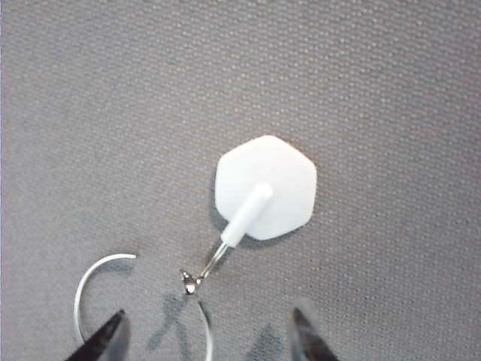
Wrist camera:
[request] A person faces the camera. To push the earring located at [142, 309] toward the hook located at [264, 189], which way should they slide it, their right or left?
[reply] Left.
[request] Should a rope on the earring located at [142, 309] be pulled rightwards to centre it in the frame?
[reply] Yes.
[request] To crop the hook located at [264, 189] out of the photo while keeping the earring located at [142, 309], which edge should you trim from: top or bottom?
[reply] Top.
